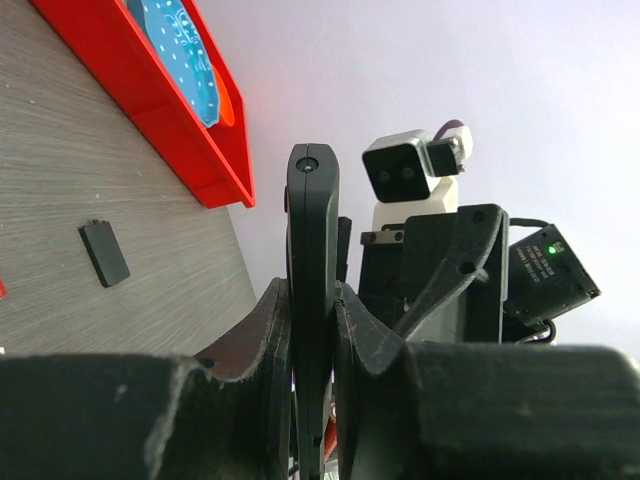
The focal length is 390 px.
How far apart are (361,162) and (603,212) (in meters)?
0.467

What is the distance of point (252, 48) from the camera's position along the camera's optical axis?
758mm

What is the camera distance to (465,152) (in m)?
0.253

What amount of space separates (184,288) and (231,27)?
0.550 m

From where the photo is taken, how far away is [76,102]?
14.78 inches

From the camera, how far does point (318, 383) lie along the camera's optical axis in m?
0.122

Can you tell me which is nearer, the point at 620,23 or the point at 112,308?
the point at 112,308

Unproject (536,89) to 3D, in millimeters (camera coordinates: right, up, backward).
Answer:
(400, 284, -722)

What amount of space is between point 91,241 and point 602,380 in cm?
37.4

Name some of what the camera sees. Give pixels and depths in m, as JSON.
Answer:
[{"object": "black remote control", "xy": [312, 221], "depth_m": 0.092}]

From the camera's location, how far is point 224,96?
0.711 meters

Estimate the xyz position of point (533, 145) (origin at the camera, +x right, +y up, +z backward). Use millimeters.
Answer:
(400, 182, -733)

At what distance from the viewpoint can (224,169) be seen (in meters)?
0.534

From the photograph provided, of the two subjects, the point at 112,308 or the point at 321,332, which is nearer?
the point at 321,332

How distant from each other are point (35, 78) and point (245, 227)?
479 mm

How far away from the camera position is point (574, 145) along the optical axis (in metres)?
0.726

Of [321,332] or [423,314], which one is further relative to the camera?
[423,314]

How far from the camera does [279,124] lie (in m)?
0.768
